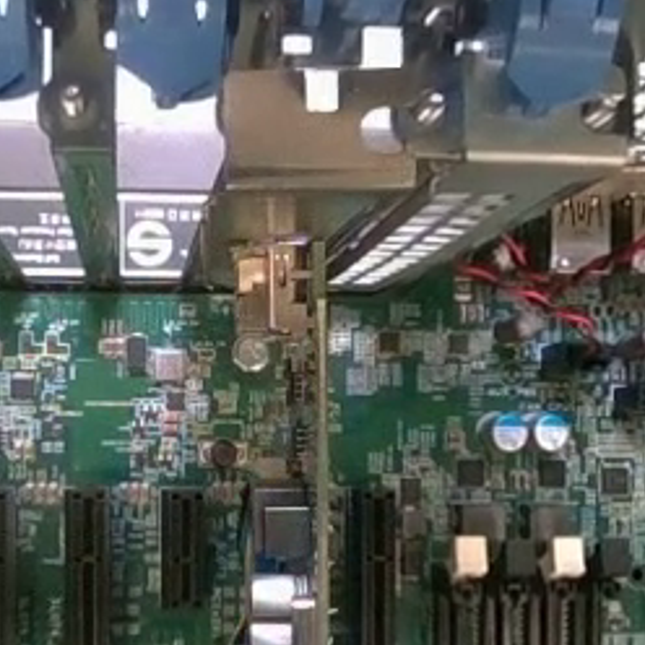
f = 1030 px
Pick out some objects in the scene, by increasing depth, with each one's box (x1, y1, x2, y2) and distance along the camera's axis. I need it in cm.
blue capacitor: [479, 414, 531, 455], 22.2 cm
black memory slot: [159, 486, 211, 611], 22.2 cm

